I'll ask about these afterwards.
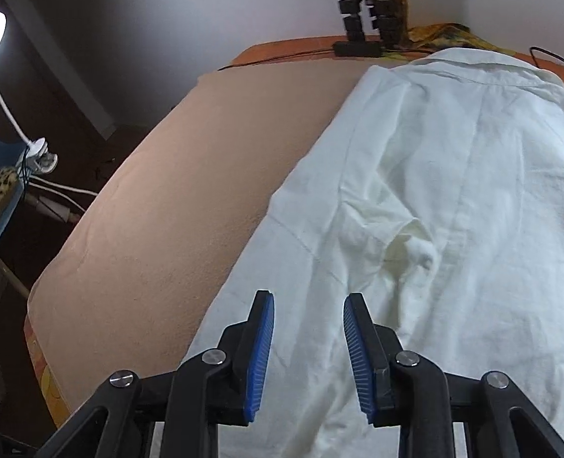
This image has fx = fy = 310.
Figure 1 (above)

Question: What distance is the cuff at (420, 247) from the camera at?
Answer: 17.7 centimetres

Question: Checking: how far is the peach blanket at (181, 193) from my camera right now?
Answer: 31.9 centimetres

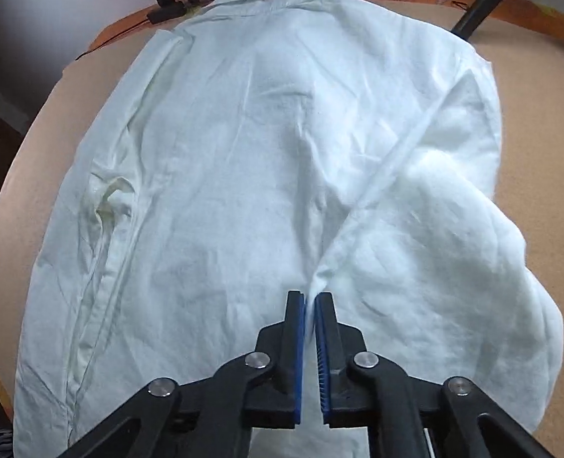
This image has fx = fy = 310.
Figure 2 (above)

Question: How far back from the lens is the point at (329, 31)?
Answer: 20.5 centimetres

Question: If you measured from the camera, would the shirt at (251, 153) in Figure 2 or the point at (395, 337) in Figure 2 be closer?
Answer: the point at (395, 337) in Figure 2

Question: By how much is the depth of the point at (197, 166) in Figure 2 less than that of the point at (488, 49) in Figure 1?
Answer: 8.3 centimetres

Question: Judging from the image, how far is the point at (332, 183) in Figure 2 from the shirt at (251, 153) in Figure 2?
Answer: 6.0 centimetres

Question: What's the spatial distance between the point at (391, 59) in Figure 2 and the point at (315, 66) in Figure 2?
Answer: 5.5 centimetres

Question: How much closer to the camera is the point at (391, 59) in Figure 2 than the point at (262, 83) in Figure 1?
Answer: 21.5 centimetres

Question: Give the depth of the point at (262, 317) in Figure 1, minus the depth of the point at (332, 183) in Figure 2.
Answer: -5.8 centimetres

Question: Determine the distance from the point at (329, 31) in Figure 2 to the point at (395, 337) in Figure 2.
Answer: 22.2 centimetres

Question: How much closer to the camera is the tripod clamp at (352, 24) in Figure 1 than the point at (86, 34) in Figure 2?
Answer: 16.5 centimetres

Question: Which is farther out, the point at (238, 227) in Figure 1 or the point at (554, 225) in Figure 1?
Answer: the point at (238, 227) in Figure 1

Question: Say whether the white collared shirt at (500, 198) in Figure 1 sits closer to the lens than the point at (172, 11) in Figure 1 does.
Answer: yes

